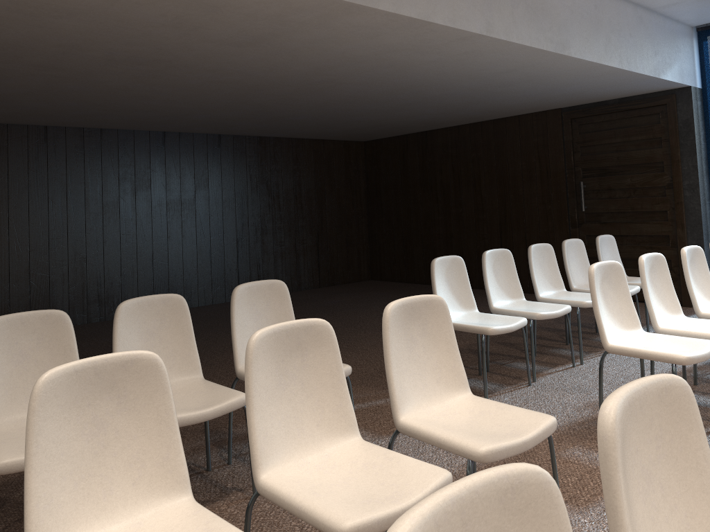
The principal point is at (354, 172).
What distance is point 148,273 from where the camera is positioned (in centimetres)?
812

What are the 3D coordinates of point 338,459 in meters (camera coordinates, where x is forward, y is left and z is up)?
(1.99, 0.06, -0.94)

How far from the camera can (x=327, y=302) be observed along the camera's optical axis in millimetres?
8372

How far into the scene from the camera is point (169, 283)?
27.2ft

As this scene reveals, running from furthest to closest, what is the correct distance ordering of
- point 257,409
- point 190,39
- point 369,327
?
point 369,327
point 190,39
point 257,409

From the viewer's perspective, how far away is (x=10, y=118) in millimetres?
6773

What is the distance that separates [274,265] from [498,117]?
4047mm

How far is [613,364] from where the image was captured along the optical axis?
15.1 feet

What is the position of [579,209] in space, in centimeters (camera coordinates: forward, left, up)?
(778, -287, -48)

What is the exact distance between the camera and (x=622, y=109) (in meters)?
7.33

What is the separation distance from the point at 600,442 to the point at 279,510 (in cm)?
194

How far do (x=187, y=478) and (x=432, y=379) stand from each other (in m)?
1.10

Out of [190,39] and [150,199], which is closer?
[190,39]

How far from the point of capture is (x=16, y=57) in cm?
433

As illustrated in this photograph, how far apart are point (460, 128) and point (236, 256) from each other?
3858mm

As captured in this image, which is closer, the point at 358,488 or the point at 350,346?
the point at 358,488

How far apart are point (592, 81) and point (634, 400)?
556cm

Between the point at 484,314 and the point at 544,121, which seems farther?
the point at 544,121

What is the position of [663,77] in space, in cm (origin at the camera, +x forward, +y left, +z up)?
(628, -319, 98)

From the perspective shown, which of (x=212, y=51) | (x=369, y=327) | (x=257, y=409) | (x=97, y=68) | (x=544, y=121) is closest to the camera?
(x=257, y=409)

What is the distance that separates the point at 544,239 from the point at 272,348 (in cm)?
672

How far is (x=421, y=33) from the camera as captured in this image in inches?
165

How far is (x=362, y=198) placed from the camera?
10716 mm
